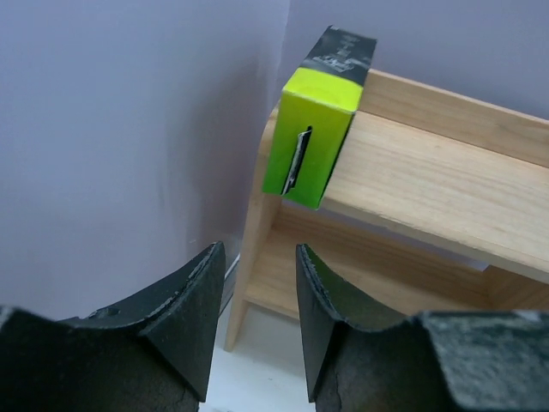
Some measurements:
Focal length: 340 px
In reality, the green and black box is 2.0 inches wide.
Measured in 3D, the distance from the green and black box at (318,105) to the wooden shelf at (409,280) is 16.0 inches.
